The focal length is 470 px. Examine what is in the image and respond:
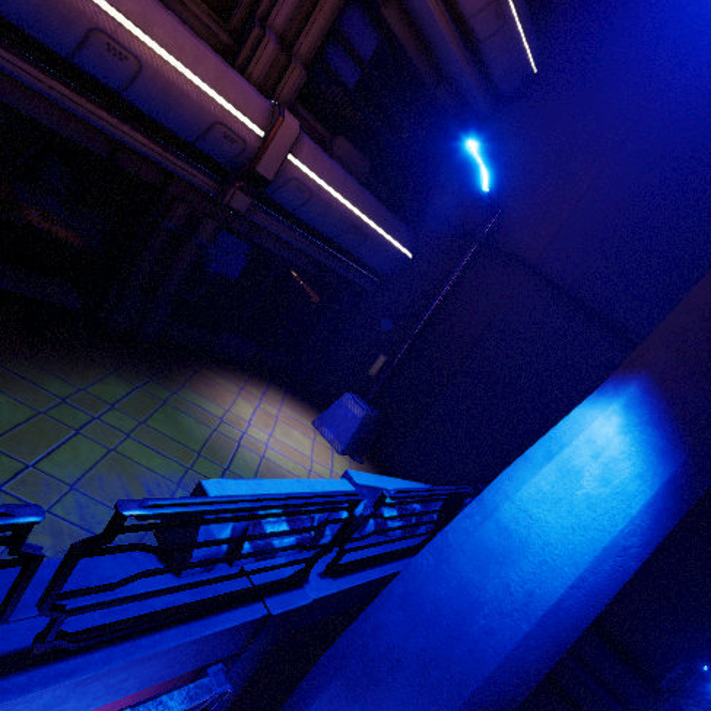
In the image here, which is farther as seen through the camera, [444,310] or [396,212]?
[396,212]

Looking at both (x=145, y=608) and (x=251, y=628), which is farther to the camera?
(x=251, y=628)

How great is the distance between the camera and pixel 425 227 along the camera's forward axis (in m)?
11.2

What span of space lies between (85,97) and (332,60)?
14.9 feet

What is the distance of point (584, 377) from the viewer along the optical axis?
9.90 meters

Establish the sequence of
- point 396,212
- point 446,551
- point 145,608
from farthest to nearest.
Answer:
point 396,212
point 446,551
point 145,608

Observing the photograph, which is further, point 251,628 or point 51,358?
point 51,358

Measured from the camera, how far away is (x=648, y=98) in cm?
893

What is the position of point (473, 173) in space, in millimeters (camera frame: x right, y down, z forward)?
(2708, -4142, 10767)

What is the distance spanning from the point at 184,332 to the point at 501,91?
28.3 feet

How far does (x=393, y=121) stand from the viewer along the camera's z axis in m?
10.3

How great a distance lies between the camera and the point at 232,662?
4522mm

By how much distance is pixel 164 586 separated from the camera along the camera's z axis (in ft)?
14.2

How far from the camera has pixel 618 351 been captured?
385 inches

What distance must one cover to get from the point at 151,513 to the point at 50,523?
7.23 feet

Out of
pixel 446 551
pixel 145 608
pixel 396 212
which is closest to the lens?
pixel 145 608

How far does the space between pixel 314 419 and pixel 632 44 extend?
389 inches

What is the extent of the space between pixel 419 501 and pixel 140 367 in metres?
5.12

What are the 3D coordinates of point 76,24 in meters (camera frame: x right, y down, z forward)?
(-3.06, -3.63, 5.31)

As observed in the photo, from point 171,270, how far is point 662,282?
9.60m

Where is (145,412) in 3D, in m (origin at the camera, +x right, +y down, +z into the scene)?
(-3.03, 0.84, 6.78)

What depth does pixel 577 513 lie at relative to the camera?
15.2 feet

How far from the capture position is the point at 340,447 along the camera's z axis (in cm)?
960
